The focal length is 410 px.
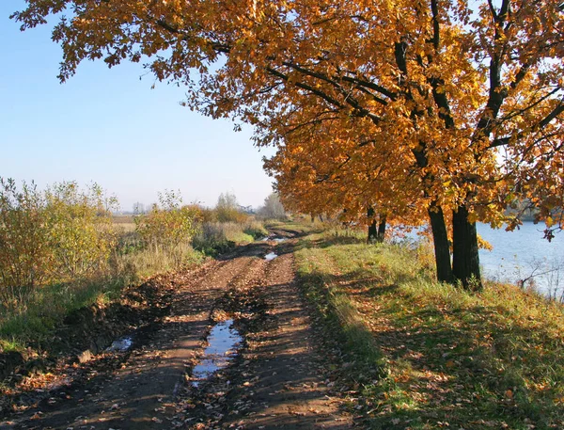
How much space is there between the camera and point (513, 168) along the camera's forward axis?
21.6 feet

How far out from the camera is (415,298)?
9.79m

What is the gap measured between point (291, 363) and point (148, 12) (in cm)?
646

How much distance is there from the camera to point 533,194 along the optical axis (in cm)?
561

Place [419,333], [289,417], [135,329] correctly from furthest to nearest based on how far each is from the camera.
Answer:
[135,329] > [419,333] > [289,417]

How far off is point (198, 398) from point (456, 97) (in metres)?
8.63

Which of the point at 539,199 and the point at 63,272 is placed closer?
the point at 539,199

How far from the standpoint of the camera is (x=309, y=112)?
32.7ft

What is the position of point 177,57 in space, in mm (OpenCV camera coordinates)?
(-1892, -2834, 7426)

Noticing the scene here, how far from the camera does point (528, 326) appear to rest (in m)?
7.16

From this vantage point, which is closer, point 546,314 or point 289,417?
point 289,417

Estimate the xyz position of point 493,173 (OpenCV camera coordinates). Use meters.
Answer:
(4.12, -0.81, 8.02)

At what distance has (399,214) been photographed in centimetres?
924

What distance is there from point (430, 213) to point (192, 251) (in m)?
13.1

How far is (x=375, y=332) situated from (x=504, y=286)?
5498mm

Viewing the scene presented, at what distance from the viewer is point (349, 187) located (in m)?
9.99

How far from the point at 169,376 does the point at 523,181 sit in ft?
20.0

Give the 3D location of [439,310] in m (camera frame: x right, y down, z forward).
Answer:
(3.30, 2.01, 8.61)

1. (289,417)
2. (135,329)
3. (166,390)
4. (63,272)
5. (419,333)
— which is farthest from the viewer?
(63,272)

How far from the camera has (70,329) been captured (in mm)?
8062

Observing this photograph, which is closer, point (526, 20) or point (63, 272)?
point (526, 20)

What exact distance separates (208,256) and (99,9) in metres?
16.3

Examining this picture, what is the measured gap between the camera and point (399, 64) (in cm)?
1003
